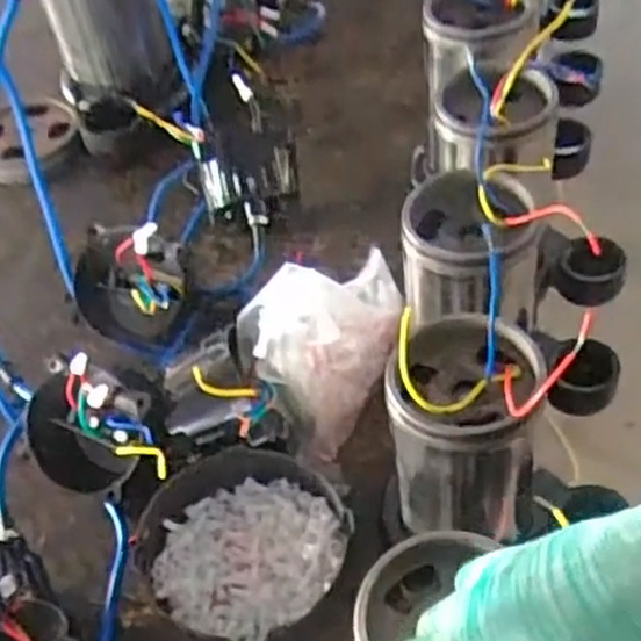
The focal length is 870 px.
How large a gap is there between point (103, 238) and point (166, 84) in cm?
31.2

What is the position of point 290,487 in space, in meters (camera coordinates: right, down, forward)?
(-0.022, 0.123, 0.631)

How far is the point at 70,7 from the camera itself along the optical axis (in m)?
0.911

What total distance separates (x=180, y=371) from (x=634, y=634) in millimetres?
427

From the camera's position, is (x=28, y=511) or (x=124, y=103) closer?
(x=28, y=511)

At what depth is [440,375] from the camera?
510 mm

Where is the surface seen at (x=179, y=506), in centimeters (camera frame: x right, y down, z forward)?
(-10.4, 13.8, 63.5)

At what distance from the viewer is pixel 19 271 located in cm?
86.7

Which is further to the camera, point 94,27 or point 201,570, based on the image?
point 94,27

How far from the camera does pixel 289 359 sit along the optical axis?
697mm

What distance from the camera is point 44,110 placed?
3.317 feet

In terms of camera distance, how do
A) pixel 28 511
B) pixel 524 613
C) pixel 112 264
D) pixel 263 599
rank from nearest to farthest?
pixel 524 613 < pixel 263 599 < pixel 28 511 < pixel 112 264

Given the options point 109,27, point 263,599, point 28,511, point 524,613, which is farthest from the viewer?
point 109,27

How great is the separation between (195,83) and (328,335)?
44.7 cm

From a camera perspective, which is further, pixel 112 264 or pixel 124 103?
pixel 124 103

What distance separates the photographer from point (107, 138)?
3.079 ft

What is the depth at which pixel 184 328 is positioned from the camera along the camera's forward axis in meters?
0.788

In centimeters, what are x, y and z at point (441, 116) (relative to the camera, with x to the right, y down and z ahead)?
(8.5, -14.0, 63.0)

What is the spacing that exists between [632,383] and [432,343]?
140.5 cm

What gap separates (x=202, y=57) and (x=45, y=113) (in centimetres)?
18.3

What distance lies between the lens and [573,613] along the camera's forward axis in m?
0.290

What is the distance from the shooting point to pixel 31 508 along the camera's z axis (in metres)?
0.669

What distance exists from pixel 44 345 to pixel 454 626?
0.595m
